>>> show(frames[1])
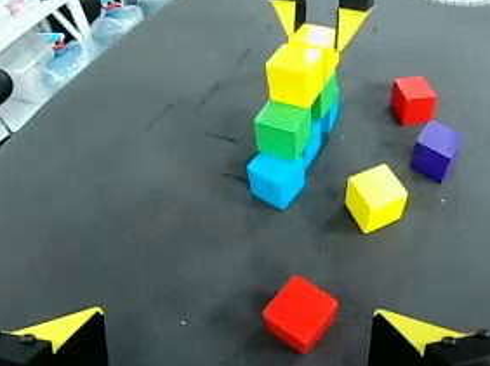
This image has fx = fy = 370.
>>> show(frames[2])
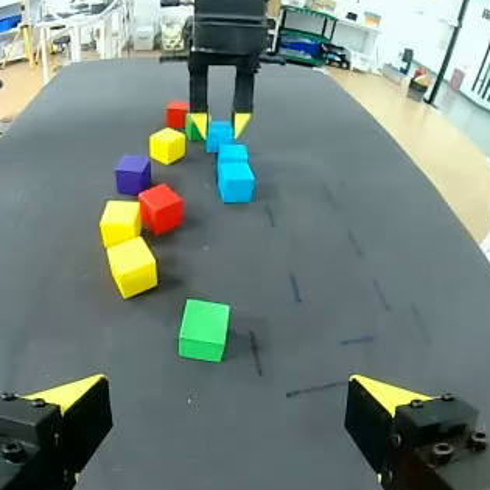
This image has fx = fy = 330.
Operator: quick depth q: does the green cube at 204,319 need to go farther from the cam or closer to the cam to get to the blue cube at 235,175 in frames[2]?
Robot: farther
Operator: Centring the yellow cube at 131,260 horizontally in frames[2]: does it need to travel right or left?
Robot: right
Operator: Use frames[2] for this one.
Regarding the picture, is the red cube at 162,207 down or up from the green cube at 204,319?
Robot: up
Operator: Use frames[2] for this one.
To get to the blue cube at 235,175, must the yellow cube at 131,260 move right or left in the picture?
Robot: right
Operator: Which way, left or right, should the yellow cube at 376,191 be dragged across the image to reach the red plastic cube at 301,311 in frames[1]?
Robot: left
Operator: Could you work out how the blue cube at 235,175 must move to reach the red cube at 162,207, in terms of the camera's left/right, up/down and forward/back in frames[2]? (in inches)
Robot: 2.5 left; 1.6 down; 1.8 back
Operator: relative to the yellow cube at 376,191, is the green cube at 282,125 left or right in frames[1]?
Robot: left
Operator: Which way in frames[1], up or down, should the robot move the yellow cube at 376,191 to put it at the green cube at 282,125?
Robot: up
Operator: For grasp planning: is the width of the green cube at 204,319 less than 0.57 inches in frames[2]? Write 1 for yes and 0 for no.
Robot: 0
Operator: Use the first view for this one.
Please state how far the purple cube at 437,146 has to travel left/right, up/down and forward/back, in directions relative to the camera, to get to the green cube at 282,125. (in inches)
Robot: 4.7 left; 0.4 up; 0.2 back
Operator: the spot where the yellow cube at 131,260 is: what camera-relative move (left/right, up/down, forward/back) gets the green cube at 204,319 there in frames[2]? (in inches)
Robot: 2.2 left; 1.5 up; 0.9 forward
